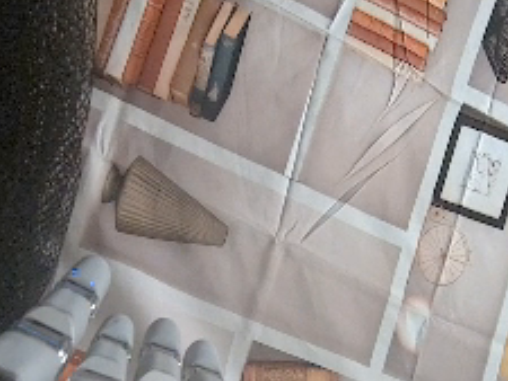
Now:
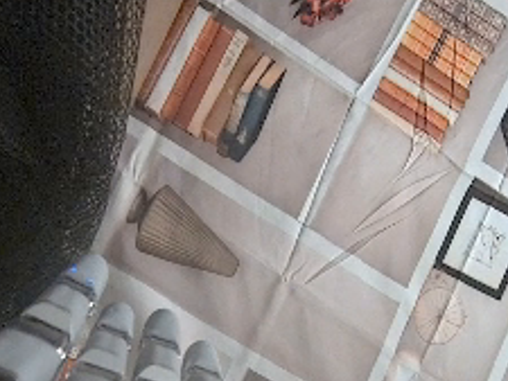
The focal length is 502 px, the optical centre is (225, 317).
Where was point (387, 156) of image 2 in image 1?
[369, 93]
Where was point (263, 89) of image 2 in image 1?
[228, 38]
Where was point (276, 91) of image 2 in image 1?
[243, 38]
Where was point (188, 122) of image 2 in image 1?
[153, 85]
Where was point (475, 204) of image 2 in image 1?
[466, 132]
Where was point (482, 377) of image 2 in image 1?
[494, 312]
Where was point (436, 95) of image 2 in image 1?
[412, 21]
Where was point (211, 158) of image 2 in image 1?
[183, 121]
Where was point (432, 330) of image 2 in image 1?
[437, 271]
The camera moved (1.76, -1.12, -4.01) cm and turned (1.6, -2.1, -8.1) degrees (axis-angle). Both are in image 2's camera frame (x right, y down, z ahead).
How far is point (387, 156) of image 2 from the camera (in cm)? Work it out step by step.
Match in image 1: (369, 93)
Lens distortion: small, but non-square pixels can throw off triangulation
Depth by eye ~ 60.2 cm
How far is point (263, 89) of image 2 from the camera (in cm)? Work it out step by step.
Match in image 1: (228, 38)
Lens distortion: small, but non-square pixels can throw off triangulation
Depth by eye ~ 58.5 cm
